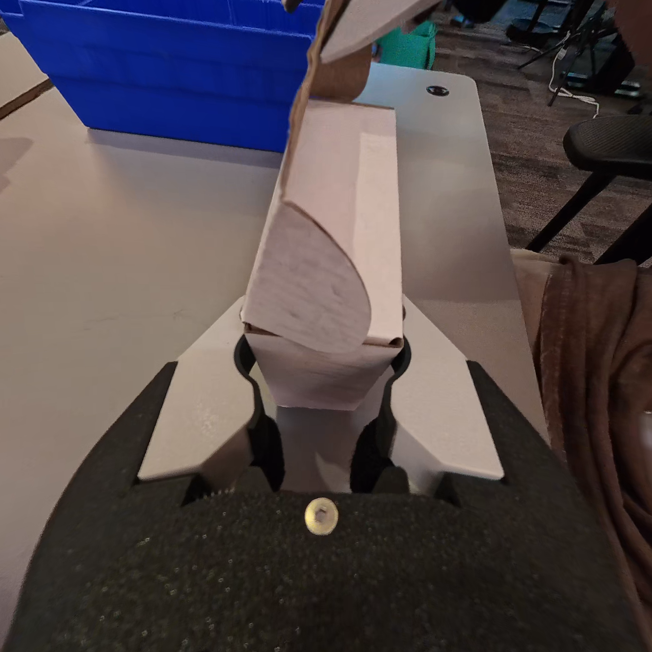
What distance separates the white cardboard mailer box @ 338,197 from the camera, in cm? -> Around 11.8 centimetres
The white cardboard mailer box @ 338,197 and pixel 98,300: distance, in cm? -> Around 20.3 centimetres
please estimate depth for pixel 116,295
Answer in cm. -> Around 21.1 centimetres
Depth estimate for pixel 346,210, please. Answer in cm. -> Around 11.5 centimetres
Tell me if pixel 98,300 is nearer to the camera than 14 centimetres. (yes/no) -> No
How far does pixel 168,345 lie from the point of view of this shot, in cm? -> Around 19.4 centimetres
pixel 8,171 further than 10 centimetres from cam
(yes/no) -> Yes
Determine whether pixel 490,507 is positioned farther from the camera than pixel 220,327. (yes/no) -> No
